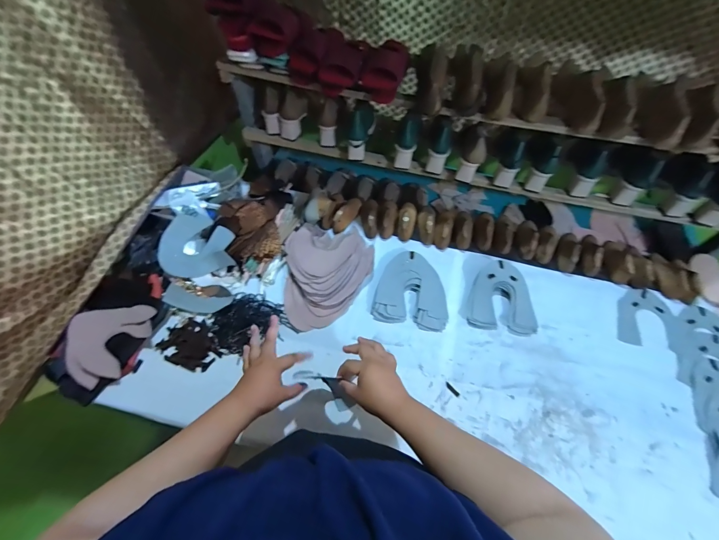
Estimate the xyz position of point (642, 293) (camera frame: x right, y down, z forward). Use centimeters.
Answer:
(72.6, 6.1, 82.8)

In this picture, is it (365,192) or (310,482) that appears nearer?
(310,482)

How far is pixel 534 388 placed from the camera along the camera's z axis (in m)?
0.709

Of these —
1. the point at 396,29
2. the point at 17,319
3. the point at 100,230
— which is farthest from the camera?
the point at 396,29

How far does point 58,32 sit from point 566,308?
126.7cm

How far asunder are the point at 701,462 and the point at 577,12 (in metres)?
1.055

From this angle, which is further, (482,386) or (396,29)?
(396,29)

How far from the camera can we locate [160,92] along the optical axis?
36.59 inches

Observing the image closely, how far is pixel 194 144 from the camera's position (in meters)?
1.082

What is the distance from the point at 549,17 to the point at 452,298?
30.73 inches

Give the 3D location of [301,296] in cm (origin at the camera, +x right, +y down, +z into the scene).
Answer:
(-14.3, 6.7, 80.4)

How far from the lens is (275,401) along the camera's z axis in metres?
0.540

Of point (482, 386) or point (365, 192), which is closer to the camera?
point (482, 386)

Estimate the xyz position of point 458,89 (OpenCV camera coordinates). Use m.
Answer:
(0.222, -0.405, 0.725)

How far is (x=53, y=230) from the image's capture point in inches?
27.47

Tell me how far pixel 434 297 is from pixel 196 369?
0.572 metres

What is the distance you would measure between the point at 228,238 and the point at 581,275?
3.106ft

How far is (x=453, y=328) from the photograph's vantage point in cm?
77.6

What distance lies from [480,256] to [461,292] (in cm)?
13.3

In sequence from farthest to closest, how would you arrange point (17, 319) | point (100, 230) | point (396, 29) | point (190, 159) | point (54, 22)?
1. point (190, 159)
2. point (396, 29)
3. point (100, 230)
4. point (17, 319)
5. point (54, 22)

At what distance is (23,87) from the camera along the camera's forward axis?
23.88 inches

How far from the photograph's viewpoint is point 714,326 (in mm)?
784

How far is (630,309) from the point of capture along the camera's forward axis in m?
0.817
